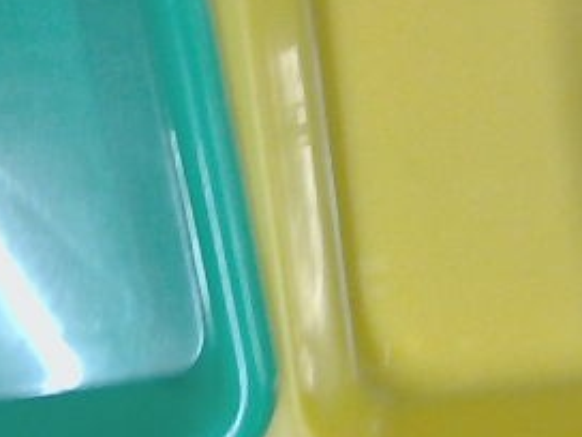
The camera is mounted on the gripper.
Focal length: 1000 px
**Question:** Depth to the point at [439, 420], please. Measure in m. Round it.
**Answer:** It's about 0.25m away.

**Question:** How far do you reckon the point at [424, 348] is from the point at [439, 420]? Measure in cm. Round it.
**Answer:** It comes to 2cm.

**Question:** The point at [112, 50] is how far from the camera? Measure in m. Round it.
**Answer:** 0.24m from the camera.

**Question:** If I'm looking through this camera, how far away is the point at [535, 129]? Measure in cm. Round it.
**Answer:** About 24cm from the camera.

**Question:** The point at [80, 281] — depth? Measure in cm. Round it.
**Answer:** The point at [80, 281] sits about 25cm away.

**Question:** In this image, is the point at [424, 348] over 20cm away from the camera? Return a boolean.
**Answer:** True

